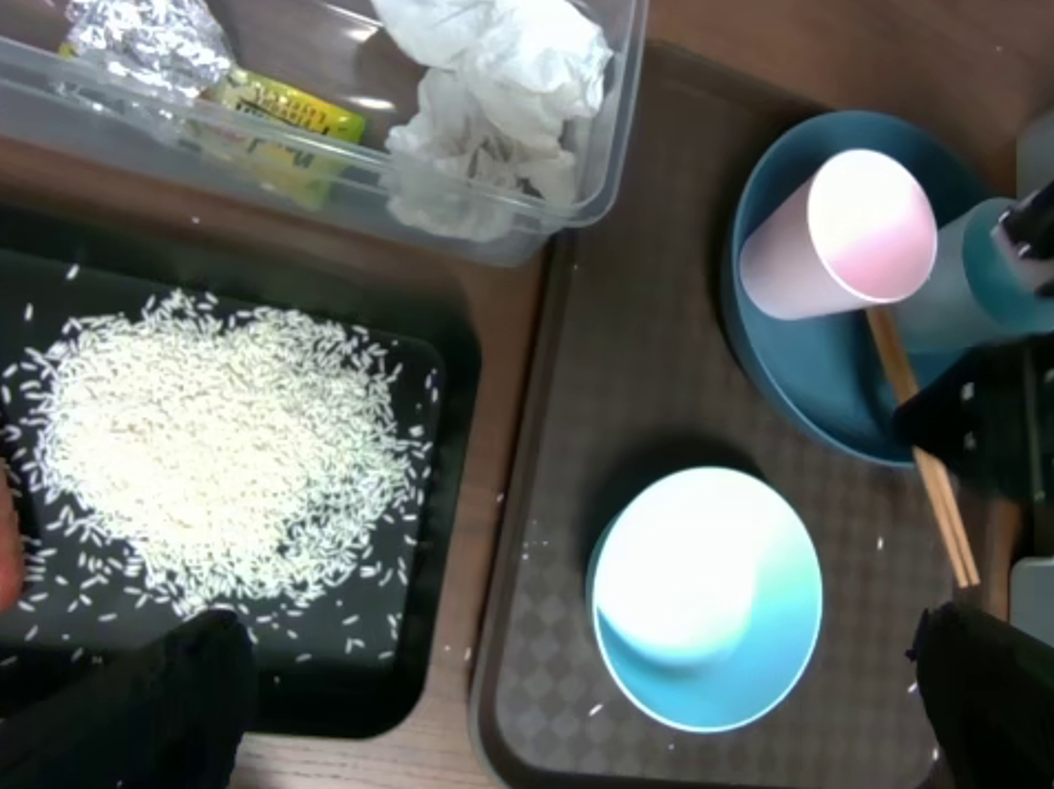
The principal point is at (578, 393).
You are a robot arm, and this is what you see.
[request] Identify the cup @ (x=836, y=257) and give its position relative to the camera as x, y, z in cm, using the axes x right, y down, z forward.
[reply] (13.0, -6.8, 36.3)
